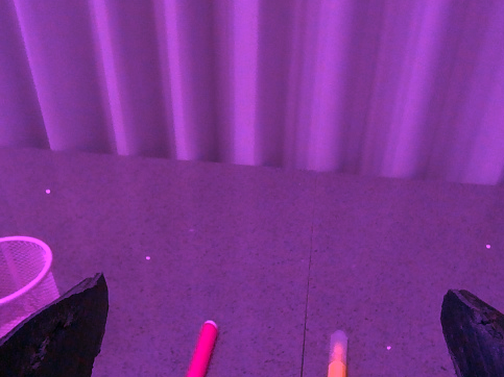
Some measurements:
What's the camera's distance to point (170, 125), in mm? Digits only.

754

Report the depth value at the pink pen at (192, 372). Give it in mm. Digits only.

345

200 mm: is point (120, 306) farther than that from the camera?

yes

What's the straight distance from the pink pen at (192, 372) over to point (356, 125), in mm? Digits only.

483

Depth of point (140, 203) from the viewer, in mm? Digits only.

604

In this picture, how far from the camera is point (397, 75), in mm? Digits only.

637

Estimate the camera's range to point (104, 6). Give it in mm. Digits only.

633

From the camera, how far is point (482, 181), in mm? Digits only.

674

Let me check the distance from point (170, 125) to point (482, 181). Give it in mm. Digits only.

534

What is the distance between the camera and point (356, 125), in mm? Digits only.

688

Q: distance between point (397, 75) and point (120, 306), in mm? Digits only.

509

